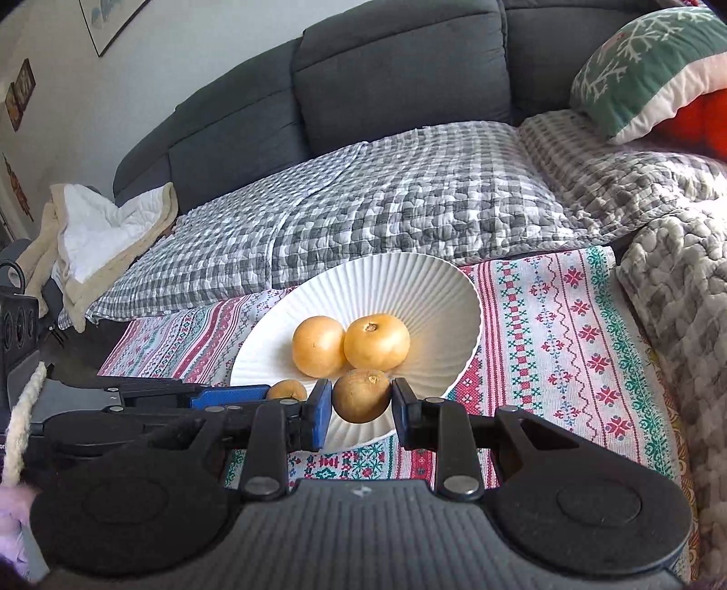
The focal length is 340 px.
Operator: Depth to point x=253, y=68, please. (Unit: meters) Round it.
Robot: 0.83 m
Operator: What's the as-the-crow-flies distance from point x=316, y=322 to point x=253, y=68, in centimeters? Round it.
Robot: 100 cm
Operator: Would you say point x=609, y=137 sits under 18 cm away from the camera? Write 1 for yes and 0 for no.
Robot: 0
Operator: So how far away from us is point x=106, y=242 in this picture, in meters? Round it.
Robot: 1.01 m
